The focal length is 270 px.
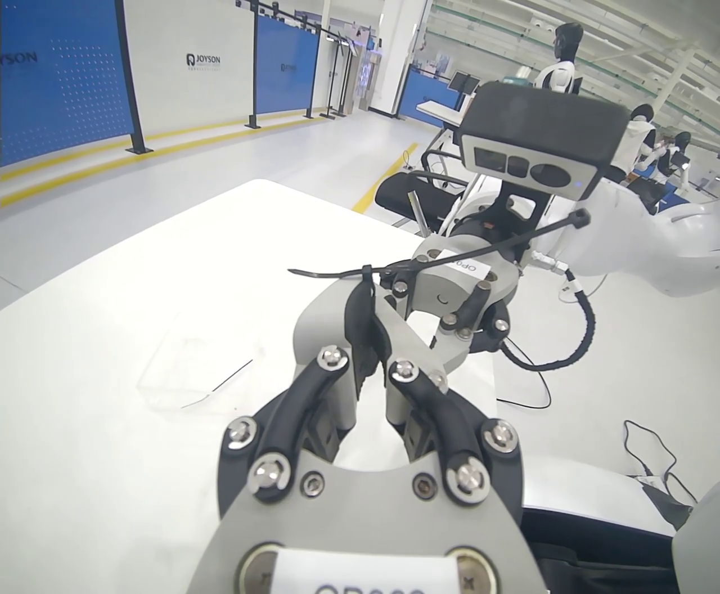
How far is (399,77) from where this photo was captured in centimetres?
471.6

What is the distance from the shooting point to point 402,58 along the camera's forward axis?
4528 mm

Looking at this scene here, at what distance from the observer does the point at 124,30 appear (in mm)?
1403

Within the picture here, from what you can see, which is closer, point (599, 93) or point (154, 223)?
point (154, 223)

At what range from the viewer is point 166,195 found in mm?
1633

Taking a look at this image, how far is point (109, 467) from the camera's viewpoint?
0.208 meters

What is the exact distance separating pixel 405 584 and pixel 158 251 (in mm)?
496

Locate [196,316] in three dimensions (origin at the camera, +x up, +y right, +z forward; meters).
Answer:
(-0.026, -0.217, 0.337)

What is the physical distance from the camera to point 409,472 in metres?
0.061

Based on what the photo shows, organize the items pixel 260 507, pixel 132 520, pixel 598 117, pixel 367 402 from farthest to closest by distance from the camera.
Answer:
pixel 367 402, pixel 132 520, pixel 598 117, pixel 260 507

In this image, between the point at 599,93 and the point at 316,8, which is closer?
the point at 316,8

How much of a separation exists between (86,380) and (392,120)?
6.109 metres

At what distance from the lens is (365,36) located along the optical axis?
403.5cm

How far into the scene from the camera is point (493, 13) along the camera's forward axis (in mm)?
3937

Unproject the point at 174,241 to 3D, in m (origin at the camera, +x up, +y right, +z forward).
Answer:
(0.090, -0.309, 0.423)

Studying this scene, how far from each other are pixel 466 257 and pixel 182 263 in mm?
405

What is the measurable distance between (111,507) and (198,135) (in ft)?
9.521
